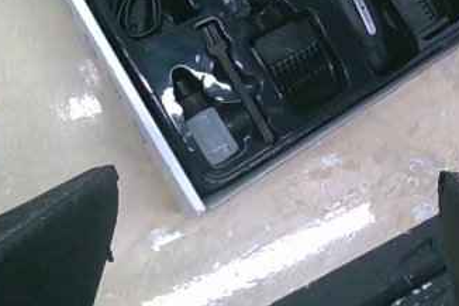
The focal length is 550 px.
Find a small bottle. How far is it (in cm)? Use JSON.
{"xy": [217, 144], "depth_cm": 32.3}
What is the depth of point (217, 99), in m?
0.33
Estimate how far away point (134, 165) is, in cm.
35.4
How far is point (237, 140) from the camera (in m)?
0.33
